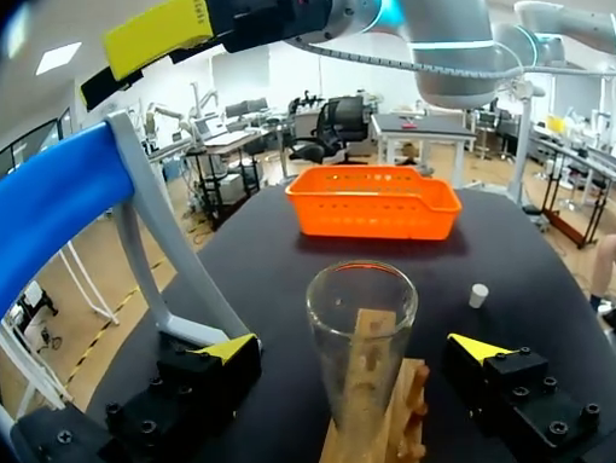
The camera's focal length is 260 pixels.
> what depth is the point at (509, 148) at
3.416 m
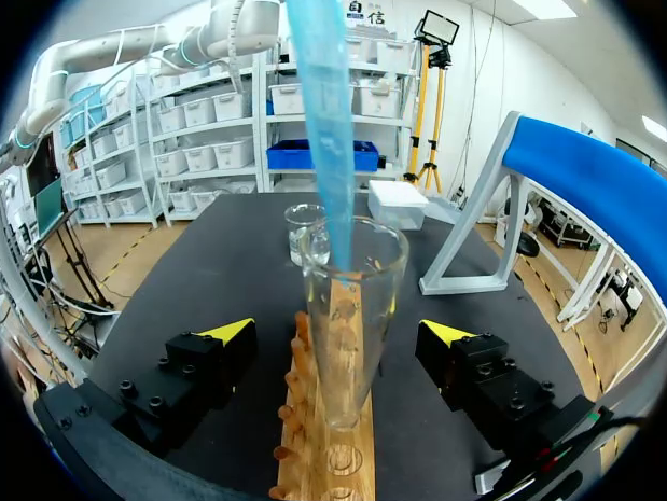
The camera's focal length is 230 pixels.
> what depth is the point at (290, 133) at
1.984 m
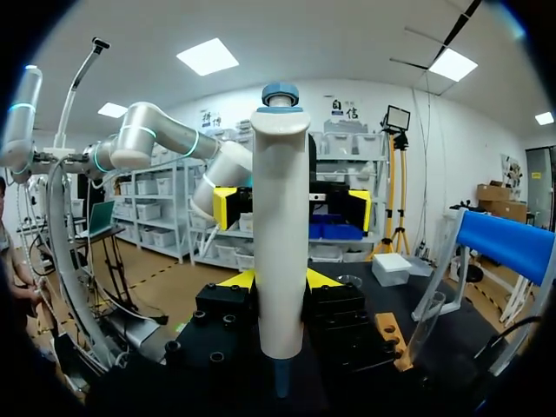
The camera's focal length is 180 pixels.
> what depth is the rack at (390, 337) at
0.186 m
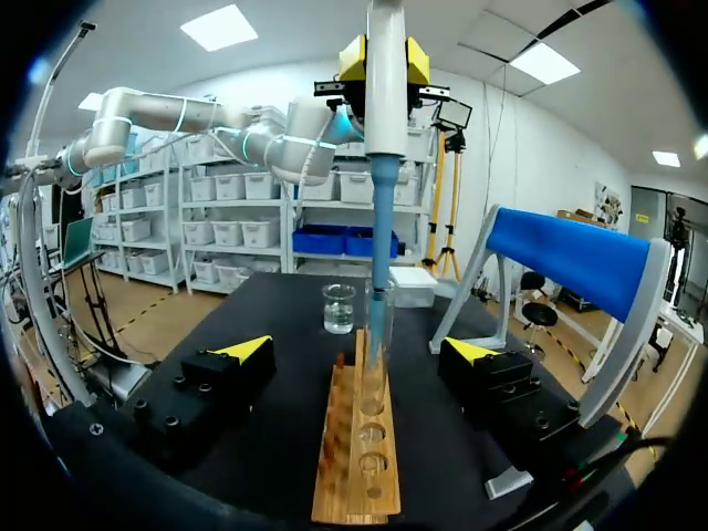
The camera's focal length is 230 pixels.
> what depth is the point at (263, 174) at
1.737 m
